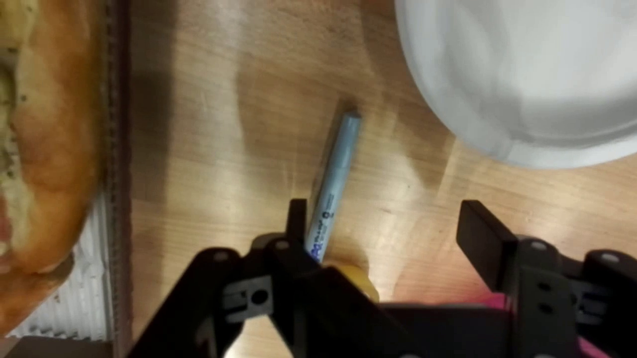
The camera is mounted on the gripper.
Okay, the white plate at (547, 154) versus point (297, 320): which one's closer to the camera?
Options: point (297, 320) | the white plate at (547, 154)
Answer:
point (297, 320)
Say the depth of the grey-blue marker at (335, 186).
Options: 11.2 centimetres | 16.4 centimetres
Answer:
16.4 centimetres
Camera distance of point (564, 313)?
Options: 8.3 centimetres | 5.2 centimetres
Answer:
8.3 centimetres
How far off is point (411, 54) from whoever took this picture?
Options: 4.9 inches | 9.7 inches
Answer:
4.9 inches
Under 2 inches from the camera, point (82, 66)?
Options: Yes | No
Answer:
No
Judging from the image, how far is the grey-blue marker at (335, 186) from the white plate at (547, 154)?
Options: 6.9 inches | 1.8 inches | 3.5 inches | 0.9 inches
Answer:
3.5 inches
